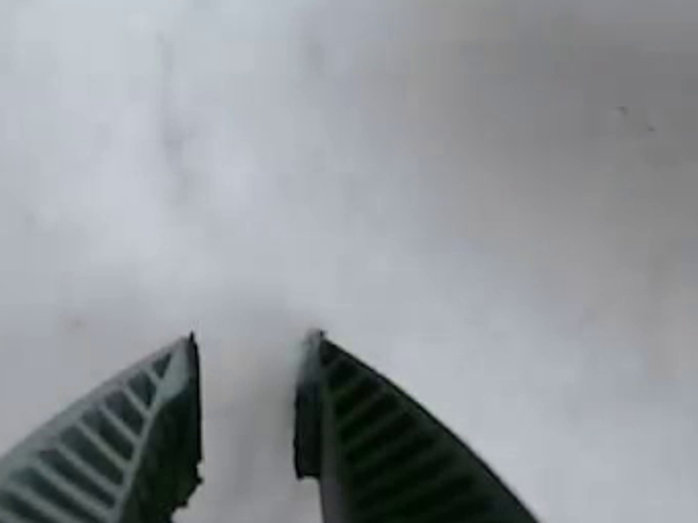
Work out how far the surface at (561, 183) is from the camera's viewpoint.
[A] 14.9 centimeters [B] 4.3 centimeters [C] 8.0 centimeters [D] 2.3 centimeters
[A] 14.9 centimeters

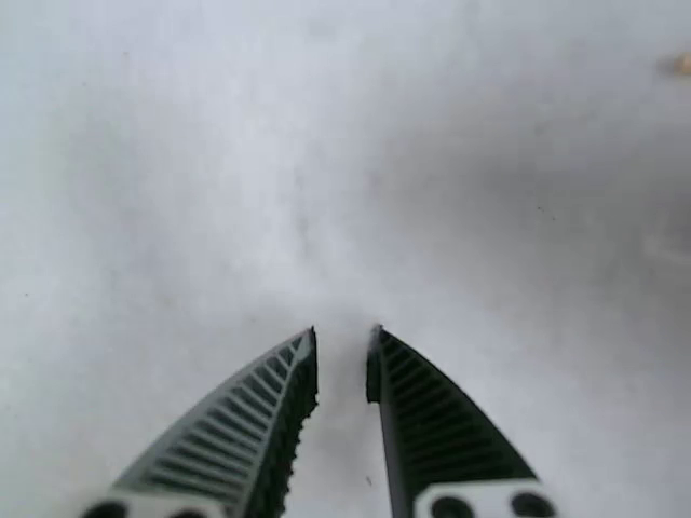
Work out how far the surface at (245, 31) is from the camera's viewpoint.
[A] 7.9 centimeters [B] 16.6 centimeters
[B] 16.6 centimeters

